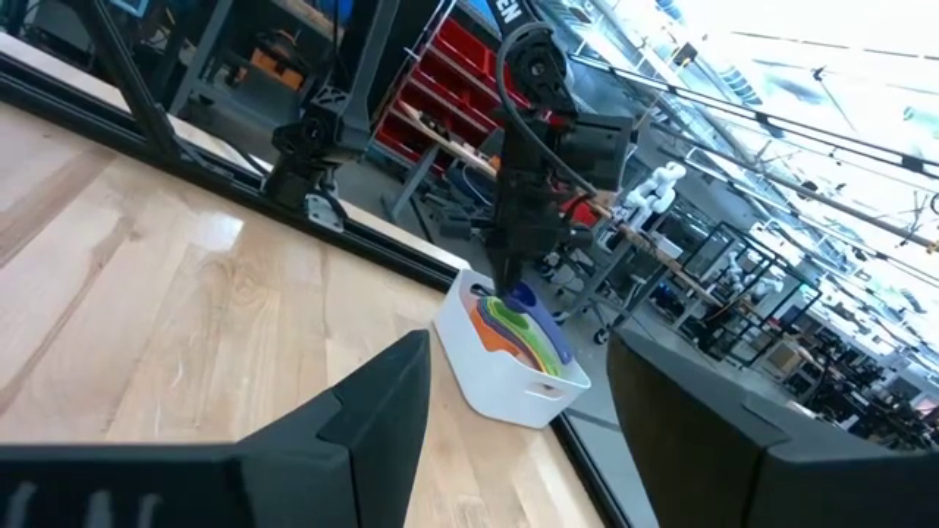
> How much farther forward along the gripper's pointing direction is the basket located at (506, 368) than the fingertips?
12.7 inches
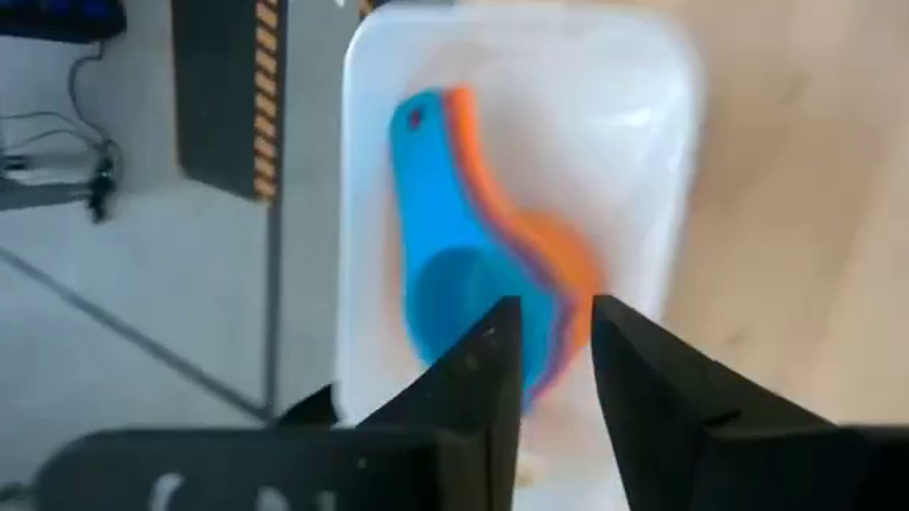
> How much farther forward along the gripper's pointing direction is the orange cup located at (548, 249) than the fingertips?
4.0 inches
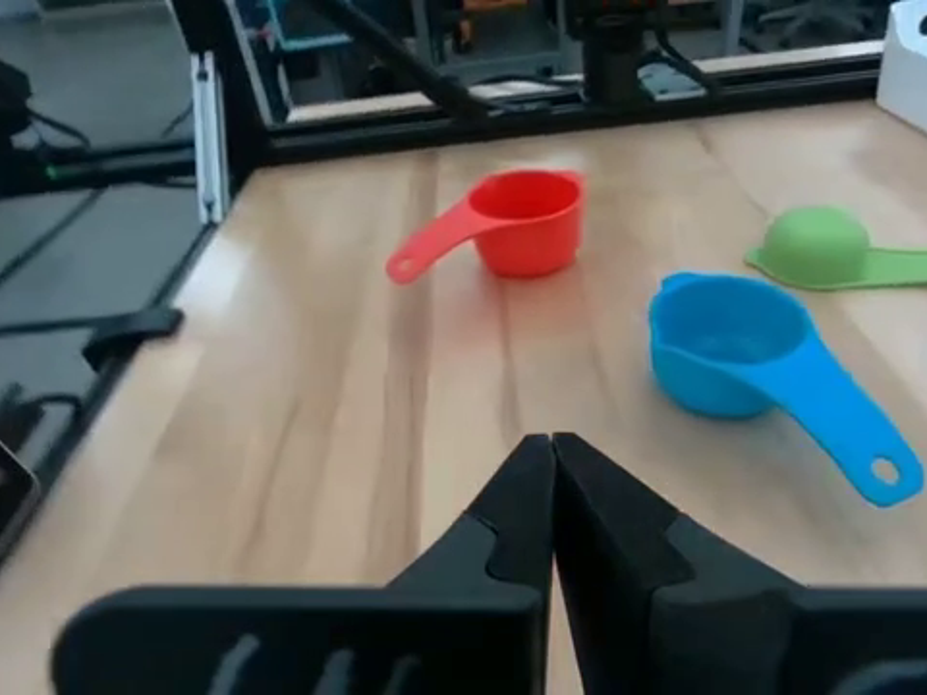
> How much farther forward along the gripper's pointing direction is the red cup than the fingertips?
10.8 inches
